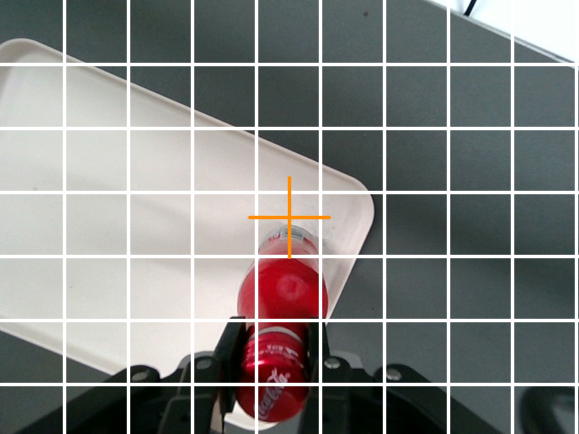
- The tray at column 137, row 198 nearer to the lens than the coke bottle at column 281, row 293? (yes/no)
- No
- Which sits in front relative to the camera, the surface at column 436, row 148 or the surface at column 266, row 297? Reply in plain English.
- I'd say the surface at column 266, row 297.
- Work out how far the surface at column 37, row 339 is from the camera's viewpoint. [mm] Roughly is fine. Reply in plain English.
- Depth: 345 millimetres.
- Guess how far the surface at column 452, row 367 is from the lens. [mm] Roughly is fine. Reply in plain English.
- Its depth is about 351 millimetres.
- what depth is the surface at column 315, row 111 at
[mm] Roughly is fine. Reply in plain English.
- It's 329 millimetres away.
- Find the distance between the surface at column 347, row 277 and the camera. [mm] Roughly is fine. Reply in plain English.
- Somewhere near 339 millimetres.
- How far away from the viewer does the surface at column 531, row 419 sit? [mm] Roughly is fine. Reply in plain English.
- That's 356 millimetres.
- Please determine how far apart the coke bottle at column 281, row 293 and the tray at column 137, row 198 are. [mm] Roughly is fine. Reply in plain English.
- About 225 millimetres apart.
